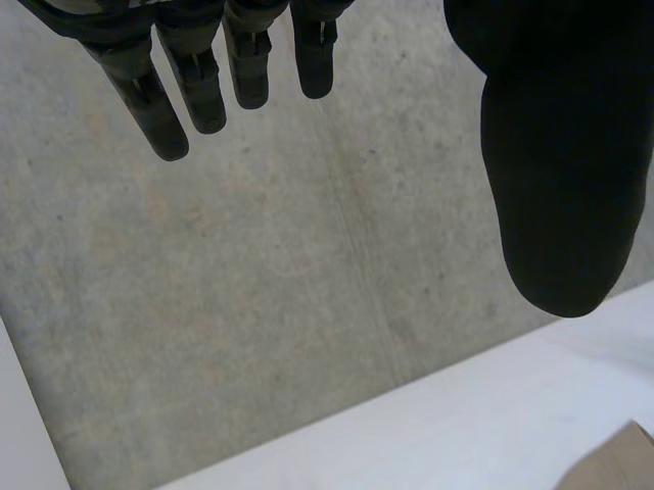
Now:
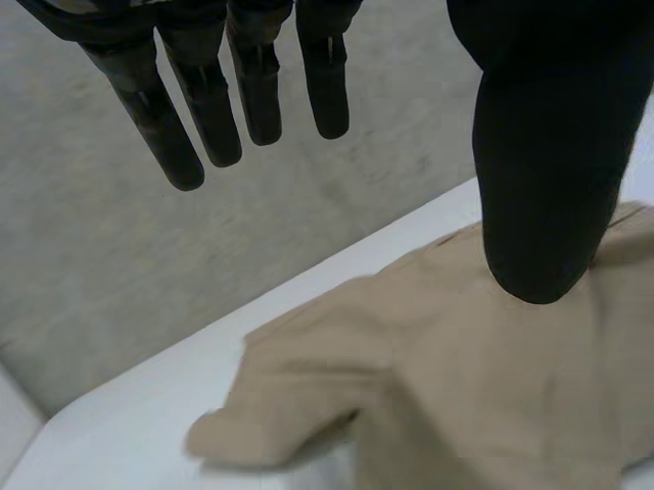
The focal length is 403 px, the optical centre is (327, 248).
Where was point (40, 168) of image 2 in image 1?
[142, 276]
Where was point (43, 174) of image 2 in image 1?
[144, 281]
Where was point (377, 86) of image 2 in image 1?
[456, 234]
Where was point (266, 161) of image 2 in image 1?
[343, 292]
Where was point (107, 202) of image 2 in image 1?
[193, 313]
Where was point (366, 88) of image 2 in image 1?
[445, 234]
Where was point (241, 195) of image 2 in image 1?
[315, 321]
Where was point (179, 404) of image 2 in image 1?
out of view
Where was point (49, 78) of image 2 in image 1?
[170, 199]
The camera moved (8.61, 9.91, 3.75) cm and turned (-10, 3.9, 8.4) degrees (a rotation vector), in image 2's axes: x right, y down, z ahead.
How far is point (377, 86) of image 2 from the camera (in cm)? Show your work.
Same point in image 1: (456, 234)
Lens distortion: small
Without the rotation = (456, 234) rotated by (10, -3.9, -8.4) degrees = (421, 147)
Disparity in y = 147 - 86 = 61 px
Pixels from centre = 147 - 248 = -101 px
Depth = (focal length * move down - pixels from centre * move ahead) / disparity = (403 * 9.91 - (-101) * 3.75) / 61 = (3993.73 - (-378.75)) / 61 = 4372.48 / 61 = 71.7 cm
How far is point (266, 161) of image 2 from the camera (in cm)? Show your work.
Same point in image 1: (343, 292)
Lens distortion: small
Without the rotation = (343, 292) rotated by (10, -3.9, -8.4) degrees = (317, 221)
Disparity in y = 221 - 161 = 60 px
Pixels from centre = 221 - 248 = -27 px
Depth = (focal length * move down - pixels from centre * move ahead) / disparity = (403 * 9.91 - (-27) * 3.75) / 60 = (3993.73 - (-101.25)) / 60 = 4094.98 / 60 = 68.2 cm
